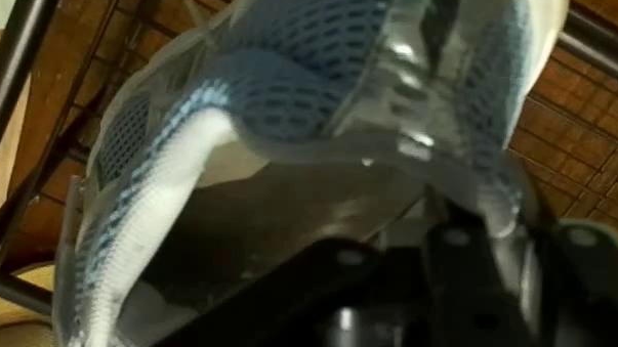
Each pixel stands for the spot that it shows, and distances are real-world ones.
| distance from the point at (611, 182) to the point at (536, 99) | 0.126 meters. |
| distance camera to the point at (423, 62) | 0.139 meters. |
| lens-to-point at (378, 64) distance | 0.136 meters. |
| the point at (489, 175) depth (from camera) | 0.138 meters. |
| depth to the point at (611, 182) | 0.764 meters. |
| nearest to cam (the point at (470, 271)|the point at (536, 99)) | The point at (470, 271). |
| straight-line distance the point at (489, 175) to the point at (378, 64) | 0.029 meters. |
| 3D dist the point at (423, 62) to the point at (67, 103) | 0.631 meters. |
